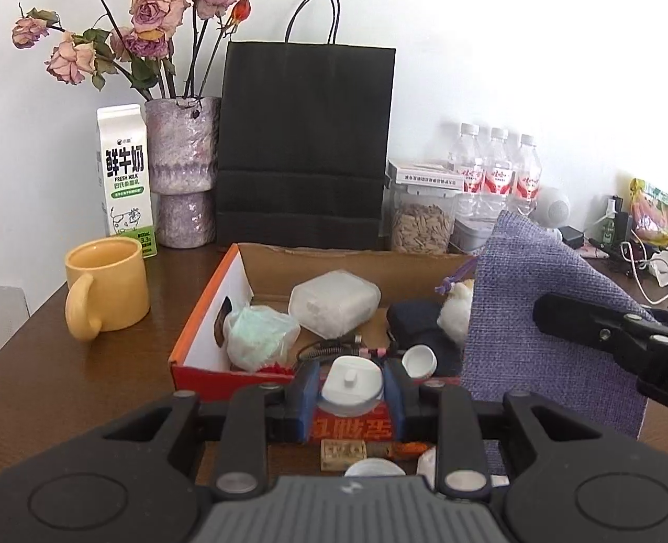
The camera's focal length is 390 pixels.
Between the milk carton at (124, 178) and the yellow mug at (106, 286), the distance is 22 centimeters.
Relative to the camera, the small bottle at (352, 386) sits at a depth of 12 centimeters.
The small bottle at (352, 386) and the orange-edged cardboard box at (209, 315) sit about 22 centimeters from each other.
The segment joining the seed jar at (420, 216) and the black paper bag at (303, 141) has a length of 21 centimeters.
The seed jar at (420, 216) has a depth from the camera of 60 centimeters.
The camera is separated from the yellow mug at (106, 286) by 35 centimeters.
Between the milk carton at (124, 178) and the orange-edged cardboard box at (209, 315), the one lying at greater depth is the milk carton.
